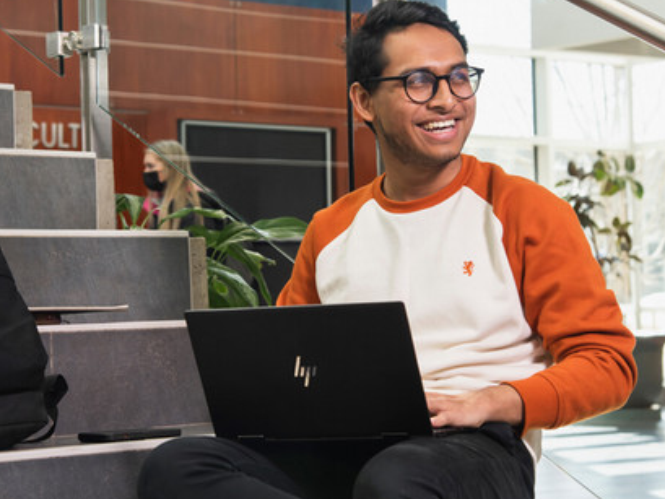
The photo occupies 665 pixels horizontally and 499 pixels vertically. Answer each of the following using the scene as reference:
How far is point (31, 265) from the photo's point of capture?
2.40 m

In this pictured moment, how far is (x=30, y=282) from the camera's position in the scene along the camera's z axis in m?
2.40

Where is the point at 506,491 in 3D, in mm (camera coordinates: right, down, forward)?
(215, 300, 1638)

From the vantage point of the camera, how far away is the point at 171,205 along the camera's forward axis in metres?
3.53

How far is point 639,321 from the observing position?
2319 mm

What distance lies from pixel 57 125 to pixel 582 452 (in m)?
2.25

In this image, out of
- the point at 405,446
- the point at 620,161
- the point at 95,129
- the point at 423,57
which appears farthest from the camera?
the point at 95,129

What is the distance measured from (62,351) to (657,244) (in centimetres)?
109

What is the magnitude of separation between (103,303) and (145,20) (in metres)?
0.67

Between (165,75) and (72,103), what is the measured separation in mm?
397

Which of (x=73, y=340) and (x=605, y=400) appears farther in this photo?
(x=73, y=340)

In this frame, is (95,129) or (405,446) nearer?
(405,446)

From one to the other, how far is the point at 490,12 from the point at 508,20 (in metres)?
0.03

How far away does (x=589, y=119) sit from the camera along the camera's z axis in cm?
203

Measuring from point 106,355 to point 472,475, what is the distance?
81cm

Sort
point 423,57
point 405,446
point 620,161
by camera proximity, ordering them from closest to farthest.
1. point 405,446
2. point 423,57
3. point 620,161

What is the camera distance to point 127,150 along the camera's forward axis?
9.65 ft

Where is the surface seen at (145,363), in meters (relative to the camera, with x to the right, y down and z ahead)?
(-0.32, 0.20, 2.22)

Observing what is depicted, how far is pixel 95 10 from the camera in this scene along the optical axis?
293 cm

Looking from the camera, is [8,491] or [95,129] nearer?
[8,491]

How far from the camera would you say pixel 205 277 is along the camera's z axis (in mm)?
2655

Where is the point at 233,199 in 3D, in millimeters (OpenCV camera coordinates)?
(-199, -101, 2600)

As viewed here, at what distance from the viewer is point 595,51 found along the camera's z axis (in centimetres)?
213
